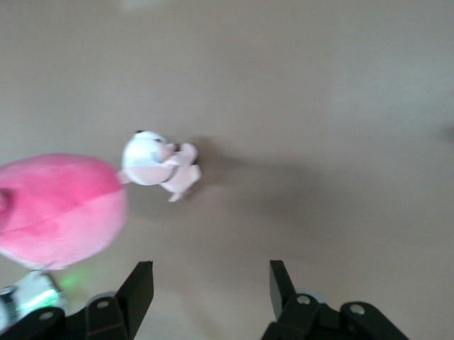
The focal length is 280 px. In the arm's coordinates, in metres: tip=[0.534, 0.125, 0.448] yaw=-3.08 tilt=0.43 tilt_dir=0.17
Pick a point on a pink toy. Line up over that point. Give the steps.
Pink toy: at (64, 201)
Going straight down, the gripper lands at: (311, 167)
Offset right in the image ≈ -0.198 m
Offset up in the image ≈ 0.009 m (as if seen from straight overhead; perspective puts the point's pixel below the landing spot)
Image right, in the arm's axes = (cos(yaw), sin(yaw)) = (cos(-3.08), sin(-3.08)) = (-0.998, -0.062)
Image up, in the arm's axes = (-sin(yaw), cos(yaw)) = (0.062, -0.998)
Move = offset right × image right + offset up × image up = -0.198 × (-0.998, -0.062) + 0.009 × (0.062, -0.998) = (0.198, 0.003) m
Goal = tip + move = (0.534, 0.125) + (0.198, 0.003) = (0.732, 0.128) m
Distance to move = √(0.198² + 0.003²) = 0.198 m
Lined up before moving (within 0.02 m)? 0.198 ≥ 0.02, so no
